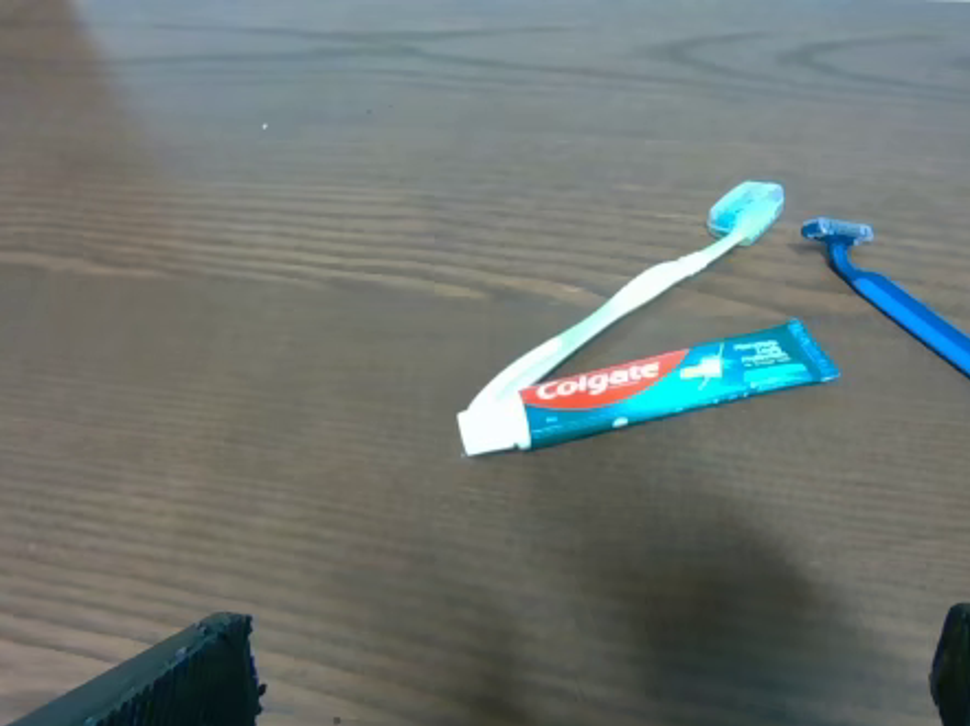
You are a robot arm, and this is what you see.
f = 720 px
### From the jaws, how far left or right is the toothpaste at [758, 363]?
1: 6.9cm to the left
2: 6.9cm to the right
2

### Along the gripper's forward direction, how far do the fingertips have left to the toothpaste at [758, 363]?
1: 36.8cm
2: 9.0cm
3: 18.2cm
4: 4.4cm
3

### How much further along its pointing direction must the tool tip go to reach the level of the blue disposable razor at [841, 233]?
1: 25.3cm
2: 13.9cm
1

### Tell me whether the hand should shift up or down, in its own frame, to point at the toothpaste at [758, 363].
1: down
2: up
1

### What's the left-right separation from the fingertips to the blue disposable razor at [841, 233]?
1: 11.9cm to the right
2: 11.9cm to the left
1

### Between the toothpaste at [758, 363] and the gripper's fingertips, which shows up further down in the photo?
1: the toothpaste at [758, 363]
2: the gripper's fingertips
2

